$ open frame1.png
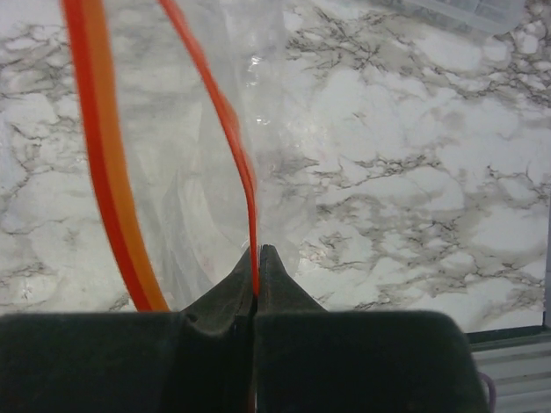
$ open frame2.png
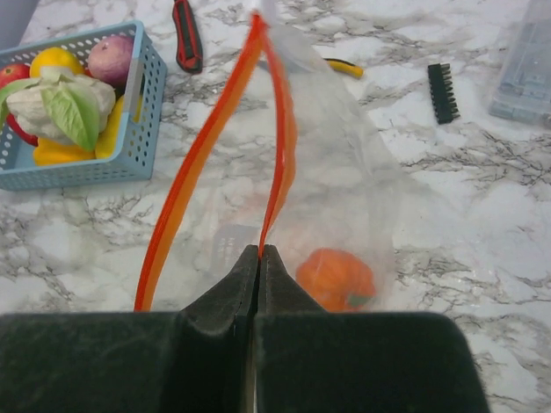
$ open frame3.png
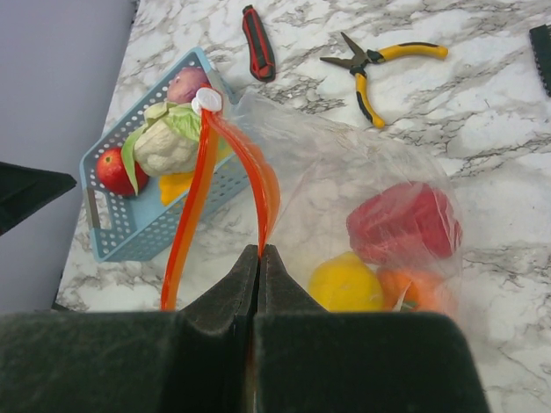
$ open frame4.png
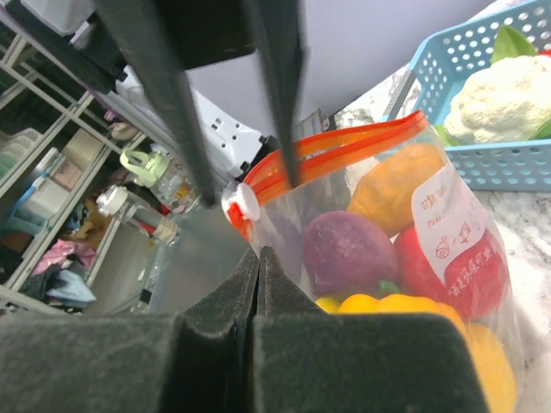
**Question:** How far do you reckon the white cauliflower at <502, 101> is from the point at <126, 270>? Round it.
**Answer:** 2.43 m

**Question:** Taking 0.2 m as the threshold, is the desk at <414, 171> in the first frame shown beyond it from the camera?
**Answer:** yes

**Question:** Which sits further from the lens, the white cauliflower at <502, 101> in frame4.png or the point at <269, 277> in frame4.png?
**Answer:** the white cauliflower at <502, 101> in frame4.png

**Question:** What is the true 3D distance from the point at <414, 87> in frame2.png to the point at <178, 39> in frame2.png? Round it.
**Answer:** 0.35 m

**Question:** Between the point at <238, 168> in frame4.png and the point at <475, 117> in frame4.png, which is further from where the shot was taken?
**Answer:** the point at <238, 168> in frame4.png

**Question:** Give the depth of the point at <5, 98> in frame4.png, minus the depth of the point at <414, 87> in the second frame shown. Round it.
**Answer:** 1.74 m

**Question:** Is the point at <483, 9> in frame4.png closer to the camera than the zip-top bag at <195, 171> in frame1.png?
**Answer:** no

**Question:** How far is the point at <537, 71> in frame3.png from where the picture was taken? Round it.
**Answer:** 0.34 m

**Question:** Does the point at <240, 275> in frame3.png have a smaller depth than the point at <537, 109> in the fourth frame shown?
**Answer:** yes

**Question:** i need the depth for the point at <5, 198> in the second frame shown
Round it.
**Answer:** 0.55 m

